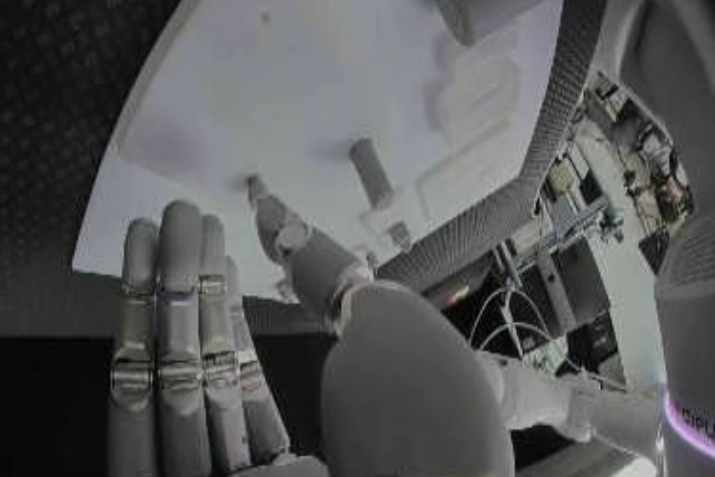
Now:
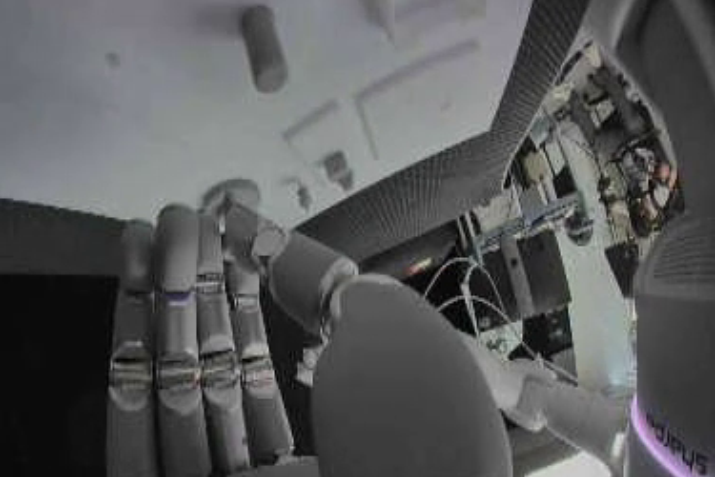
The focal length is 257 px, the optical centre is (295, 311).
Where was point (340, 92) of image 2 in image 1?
[406, 180]
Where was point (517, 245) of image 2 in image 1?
[552, 259]
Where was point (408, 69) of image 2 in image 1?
[457, 154]
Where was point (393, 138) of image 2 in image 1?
[442, 203]
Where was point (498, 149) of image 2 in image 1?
[527, 186]
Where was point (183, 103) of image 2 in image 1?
[293, 203]
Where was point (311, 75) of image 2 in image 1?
[387, 173]
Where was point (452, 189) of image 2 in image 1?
[489, 226]
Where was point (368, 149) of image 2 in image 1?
[423, 215]
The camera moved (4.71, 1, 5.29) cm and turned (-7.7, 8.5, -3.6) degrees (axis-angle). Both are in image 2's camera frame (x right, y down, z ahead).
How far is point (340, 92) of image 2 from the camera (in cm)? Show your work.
Same point in image 1: (406, 180)
Lens distortion: too large to triangulate
Estimated depth ≈ 17.0 cm
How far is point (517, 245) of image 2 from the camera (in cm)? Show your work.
Same point in image 1: (552, 259)
Lens distortion: too large to triangulate
Estimated depth ≈ 100.9 cm
